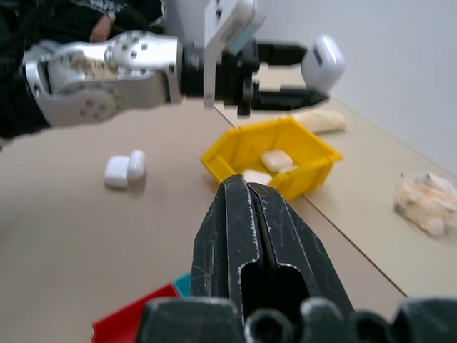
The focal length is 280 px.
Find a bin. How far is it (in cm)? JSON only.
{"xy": [300, 175], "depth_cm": 36.4}
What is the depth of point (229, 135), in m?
0.395
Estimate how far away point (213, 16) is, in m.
0.229
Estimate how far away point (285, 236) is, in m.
0.064
